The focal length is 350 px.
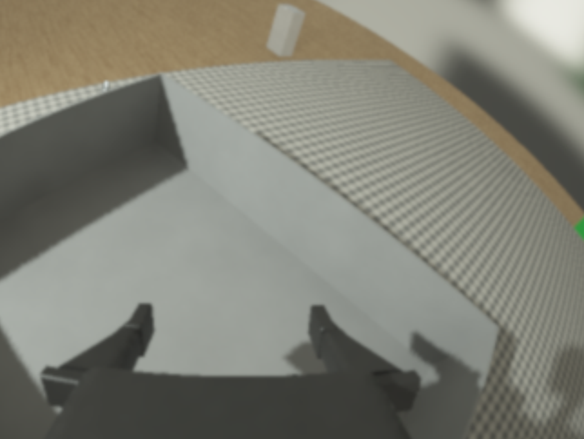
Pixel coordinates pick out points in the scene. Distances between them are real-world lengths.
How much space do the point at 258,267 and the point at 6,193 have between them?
0.19 metres

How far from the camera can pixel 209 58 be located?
2285mm

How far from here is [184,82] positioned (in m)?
0.38

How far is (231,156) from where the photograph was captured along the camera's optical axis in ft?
0.81

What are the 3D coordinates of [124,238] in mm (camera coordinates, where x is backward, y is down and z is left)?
(-220, 14, 115)

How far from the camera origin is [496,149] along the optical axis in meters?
0.59

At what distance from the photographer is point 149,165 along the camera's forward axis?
0.27 meters

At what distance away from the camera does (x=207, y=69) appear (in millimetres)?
416

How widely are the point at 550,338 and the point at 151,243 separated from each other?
42.3 cm

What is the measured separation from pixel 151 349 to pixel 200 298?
47 mm

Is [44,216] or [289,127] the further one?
[289,127]

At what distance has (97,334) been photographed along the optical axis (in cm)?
17.3

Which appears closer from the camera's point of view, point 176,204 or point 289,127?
point 176,204

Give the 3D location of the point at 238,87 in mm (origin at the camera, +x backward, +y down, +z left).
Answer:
(-406, -163, 63)

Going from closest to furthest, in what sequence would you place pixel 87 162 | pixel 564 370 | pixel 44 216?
pixel 44 216 < pixel 87 162 < pixel 564 370

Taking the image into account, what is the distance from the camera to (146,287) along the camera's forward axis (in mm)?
204

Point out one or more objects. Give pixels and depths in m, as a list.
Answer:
- bin (104, 243): 0.212 m

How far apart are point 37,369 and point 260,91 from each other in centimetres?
38.0
